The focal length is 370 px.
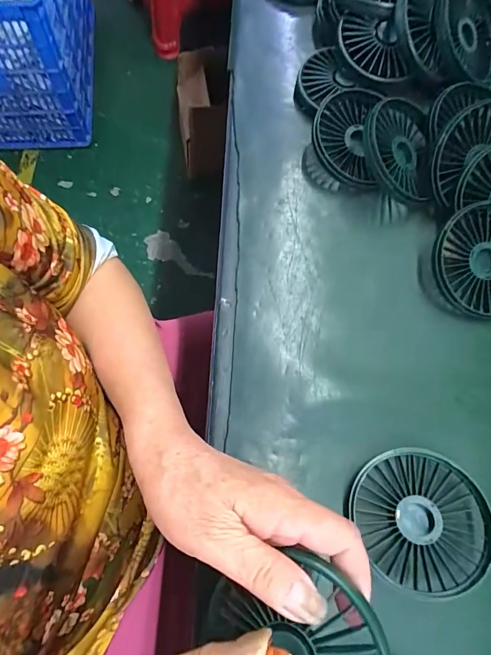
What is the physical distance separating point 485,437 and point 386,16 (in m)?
0.378

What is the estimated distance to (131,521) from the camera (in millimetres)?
293

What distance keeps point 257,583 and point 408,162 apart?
0.341m

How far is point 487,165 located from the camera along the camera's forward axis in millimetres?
322

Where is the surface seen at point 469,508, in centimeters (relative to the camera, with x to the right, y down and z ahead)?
(14.7, 12.1, 25.0)

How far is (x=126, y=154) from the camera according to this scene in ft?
3.894

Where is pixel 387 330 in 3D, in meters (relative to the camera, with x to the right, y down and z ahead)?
(0.110, 0.004, 0.299)

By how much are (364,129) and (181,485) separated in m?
0.339

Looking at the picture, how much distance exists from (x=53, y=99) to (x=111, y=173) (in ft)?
0.789

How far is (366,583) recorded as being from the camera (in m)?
0.174

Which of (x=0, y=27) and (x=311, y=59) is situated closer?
(x=311, y=59)

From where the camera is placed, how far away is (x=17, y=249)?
223mm

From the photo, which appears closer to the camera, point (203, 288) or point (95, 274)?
point (95, 274)

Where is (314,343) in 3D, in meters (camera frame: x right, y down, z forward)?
(0.053, 0.014, 0.295)

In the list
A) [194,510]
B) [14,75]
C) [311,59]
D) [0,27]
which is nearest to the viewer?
[194,510]

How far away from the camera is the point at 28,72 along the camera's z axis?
2.996 ft

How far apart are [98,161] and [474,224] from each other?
117.4 cm

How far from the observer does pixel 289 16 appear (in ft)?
1.363

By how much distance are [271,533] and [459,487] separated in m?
0.157

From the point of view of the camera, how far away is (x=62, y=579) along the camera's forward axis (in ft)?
0.687

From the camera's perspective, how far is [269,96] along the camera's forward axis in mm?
383

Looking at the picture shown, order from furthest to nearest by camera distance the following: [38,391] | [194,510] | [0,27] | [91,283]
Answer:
1. [0,27]
2. [91,283]
3. [38,391]
4. [194,510]

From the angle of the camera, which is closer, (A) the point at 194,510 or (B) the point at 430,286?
(A) the point at 194,510
